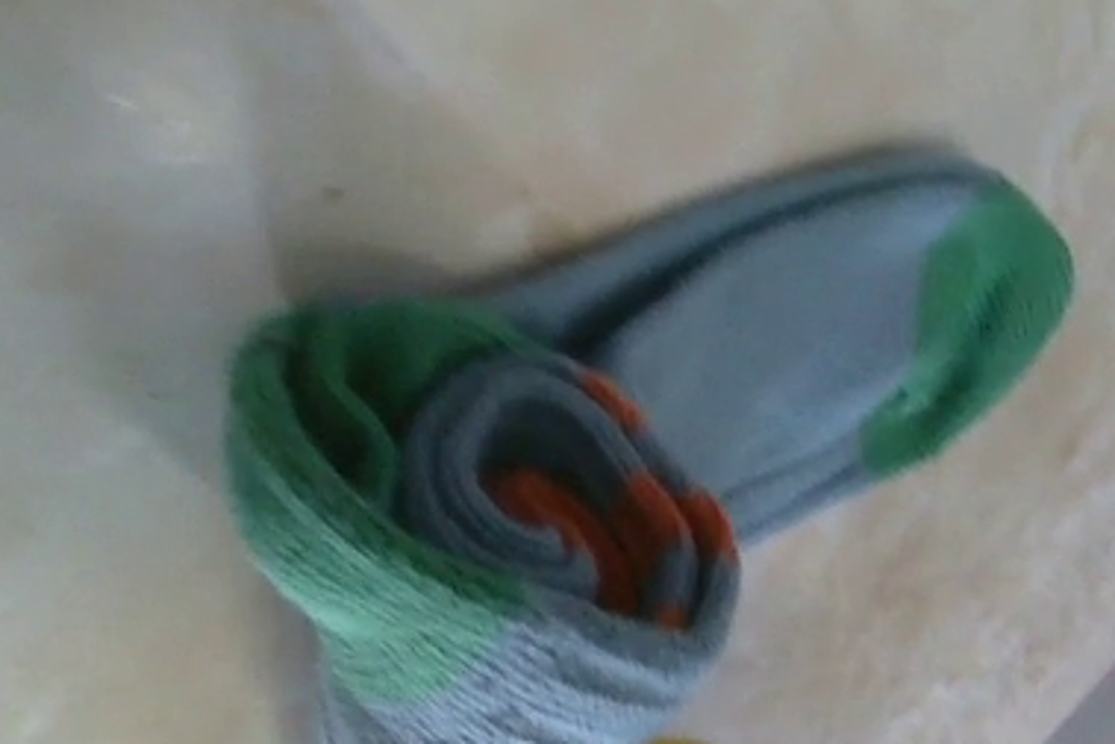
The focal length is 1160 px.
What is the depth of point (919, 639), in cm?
37.8
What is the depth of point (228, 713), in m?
0.17
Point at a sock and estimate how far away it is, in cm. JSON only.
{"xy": [513, 577], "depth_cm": 11.6}
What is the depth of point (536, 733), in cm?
12.7
